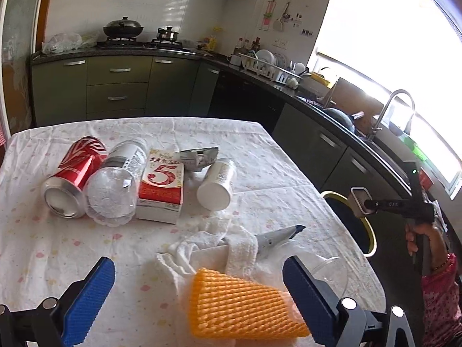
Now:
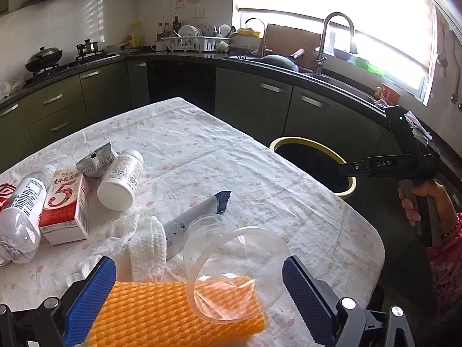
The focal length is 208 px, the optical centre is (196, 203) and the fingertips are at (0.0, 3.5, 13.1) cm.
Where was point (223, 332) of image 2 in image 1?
[286, 331]
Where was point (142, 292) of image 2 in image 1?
[242, 285]
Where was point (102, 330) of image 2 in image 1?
[208, 312]
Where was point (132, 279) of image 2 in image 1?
[227, 273]
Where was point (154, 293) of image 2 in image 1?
[250, 289]
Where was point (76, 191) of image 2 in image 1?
[179, 178]
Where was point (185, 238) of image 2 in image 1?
[268, 252]
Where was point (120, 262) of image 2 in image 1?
[217, 256]
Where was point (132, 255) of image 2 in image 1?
[231, 253]
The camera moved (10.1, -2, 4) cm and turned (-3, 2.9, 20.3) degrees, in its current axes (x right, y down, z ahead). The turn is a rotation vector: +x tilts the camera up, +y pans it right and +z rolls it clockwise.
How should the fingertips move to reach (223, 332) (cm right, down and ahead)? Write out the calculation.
In image 1: (286, 331)
Lens distortion: too large to triangulate
Depth by eye ≈ 12.5 cm
Right of the camera ≈ 2.0 cm
Down from the camera ≈ 9.1 cm
From the fingertips = (right, down, depth) − fingertips = (2.0, 9.1, 12.5) − (0.0, 3.5, 13.1) = (2.0, 5.6, -0.6) cm
If I closed now, would that point be between the fingertips? no
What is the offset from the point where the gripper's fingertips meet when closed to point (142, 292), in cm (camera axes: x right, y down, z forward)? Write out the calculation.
In image 1: (242, 285)
Lens distortion: too large to triangulate
Depth by eye ≈ 15.2 cm
Right of the camera ≈ -4.3 cm
Down from the camera ≈ 7.1 cm
From the fingertips = (right, down, depth) − fingertips = (-4.3, 7.1, 15.2) − (0.0, 3.5, 13.1) = (-4.3, 3.6, 2.1) cm
If I closed now, would that point be between the fingertips? no
